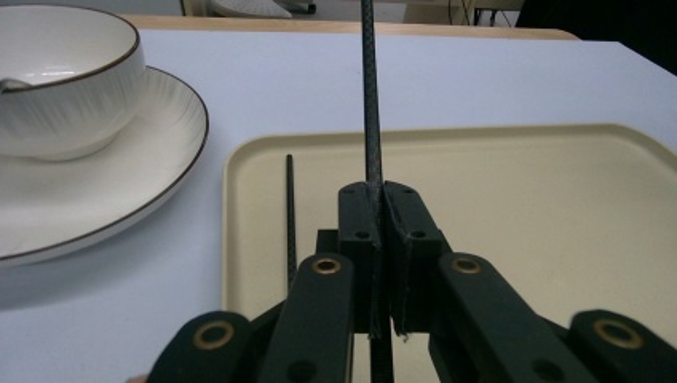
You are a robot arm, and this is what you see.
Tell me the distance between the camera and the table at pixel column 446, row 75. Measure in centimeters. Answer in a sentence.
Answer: It's roughly 37.9 cm from the lens.
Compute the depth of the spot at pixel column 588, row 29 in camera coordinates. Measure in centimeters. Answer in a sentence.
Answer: I'd estimate 104.1 cm.
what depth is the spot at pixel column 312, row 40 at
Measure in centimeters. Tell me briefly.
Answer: 40.1 cm.
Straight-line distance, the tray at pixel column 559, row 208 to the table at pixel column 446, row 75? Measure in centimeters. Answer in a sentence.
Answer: I get 19.4 cm.
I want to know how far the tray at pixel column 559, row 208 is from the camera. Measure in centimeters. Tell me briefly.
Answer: 25.1 cm.
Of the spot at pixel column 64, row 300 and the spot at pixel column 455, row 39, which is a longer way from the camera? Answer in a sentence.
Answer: It would be the spot at pixel column 455, row 39.
